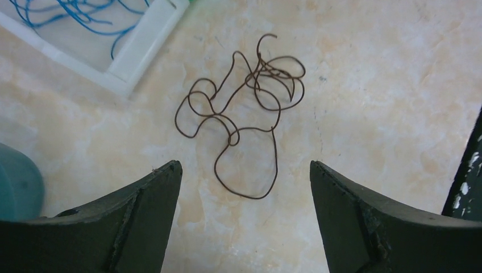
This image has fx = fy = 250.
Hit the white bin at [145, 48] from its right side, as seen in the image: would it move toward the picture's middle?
no
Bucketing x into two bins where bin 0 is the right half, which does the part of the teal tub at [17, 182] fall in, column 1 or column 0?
column 1
